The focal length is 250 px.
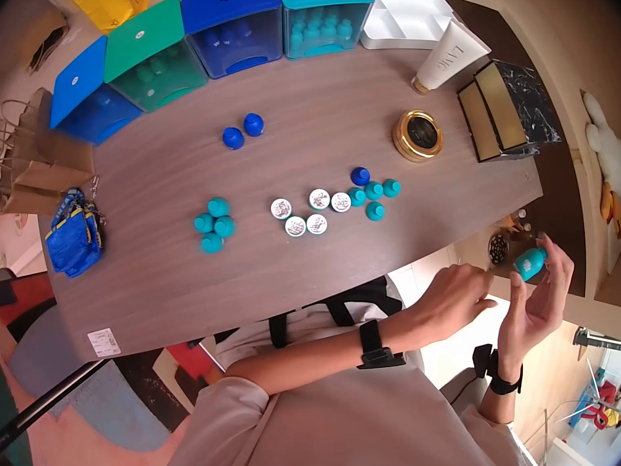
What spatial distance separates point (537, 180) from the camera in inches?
14.09

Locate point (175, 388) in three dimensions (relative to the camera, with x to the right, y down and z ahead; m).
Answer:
(-0.445, 0.514, 0.624)

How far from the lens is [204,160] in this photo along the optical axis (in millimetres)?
318

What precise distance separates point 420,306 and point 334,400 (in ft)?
0.568

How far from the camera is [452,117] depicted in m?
0.340

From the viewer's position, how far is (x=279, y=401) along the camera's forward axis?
0.288 metres

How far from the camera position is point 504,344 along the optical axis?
0.205 m

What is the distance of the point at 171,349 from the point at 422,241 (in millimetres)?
983

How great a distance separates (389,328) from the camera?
0.275 meters

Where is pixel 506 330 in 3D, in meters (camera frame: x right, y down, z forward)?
(0.219, 0.107, 0.200)

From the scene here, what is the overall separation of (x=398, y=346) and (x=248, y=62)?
17.33 inches

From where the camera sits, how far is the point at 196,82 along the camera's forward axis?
1.001ft

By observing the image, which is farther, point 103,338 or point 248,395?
point 103,338

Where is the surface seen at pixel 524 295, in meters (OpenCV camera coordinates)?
(0.221, 0.063, 0.183)

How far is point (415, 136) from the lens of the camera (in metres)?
0.305

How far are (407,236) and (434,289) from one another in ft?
0.298

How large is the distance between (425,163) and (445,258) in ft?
2.907

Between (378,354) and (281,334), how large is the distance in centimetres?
17.2

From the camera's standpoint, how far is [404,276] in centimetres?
109.2

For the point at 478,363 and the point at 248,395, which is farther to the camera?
the point at 478,363
